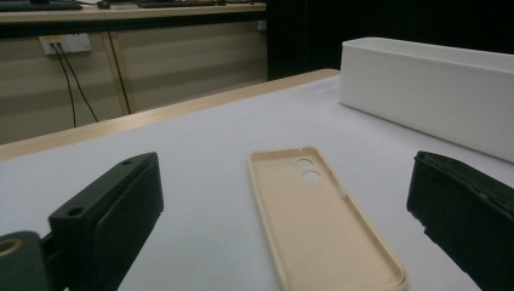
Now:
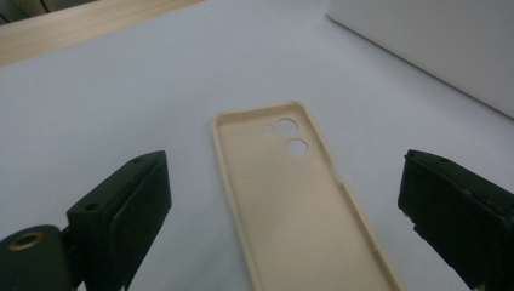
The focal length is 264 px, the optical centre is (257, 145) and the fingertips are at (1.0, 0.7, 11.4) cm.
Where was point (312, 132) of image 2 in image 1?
[323, 166]
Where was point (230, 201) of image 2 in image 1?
[260, 209]
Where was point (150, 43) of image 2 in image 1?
[205, 120]
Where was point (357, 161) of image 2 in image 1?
[361, 185]
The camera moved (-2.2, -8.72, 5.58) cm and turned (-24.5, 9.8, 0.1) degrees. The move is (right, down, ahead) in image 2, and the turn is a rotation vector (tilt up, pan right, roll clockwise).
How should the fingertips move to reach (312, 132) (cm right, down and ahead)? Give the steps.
Same point in image 1: (323, 166)
Lens distortion: small
With the camera's turn undone = (323, 166) rotated by (24.5, -9.8, -0.1) degrees = (278, 50)
Parallax in y = 50 - 132 = -82 px
Pixels from centre = 50 - 145 = -95 px
Depth = (focal length * move down - pixels from centre * move ahead) / parallax = (264 * (-8.72) - (-95) * 5.58) / (-82) = (-2302.08 - (-530.1)) / (-82) = -1771.98 / (-82) = 21.6 cm
Right of the camera = (x - centre x) * depth / focal length = (312 - 257) * 21.6 / 264 = 4.5 cm
Down from the camera = (y - centre y) * depth / focal length = (132 - 145) * 21.6 / 264 = -1.1 cm
From the fingertips = (right, down, depth) - fingertips = (4.5, -1.1, 21.6) - (1.0, 0.7, 11.4) = (3.5, -1.8, 10.2) cm
Between the fingers? no
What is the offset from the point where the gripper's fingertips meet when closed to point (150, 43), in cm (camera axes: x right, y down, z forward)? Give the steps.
Same point in image 1: (205, 120)
Lens distortion: small
With the camera's turn undone = (205, 120) rotated by (24.5, -9.8, -0.1) degrees = (143, -12)
Parallax in y = -12 - 43 = -55 px
Pixels from centre = -12 - 145 = -157 px
Depth = (focal length * move down - pixels from centre * move ahead) / parallax = (264 * (-8.72) - (-157) * 5.58) / (-55) = (-2302.08 - (-876.06)) / (-55) = -1426.02 / (-55) = 25.9 cm
Right of the camera = (x - centre x) * depth / focal length = (150 - 257) * 25.9 / 264 = -10.5 cm
Down from the camera = (y - centre y) * depth / focal length = (43 - 145) * 25.9 / 264 = -10.0 cm
From the fingertips = (right, down, depth) - fingertips = (-10.5, -10.0, 25.9) - (1.0, 0.7, 11.4) = (-11.5, -10.7, 14.5) cm
Between the fingers? no
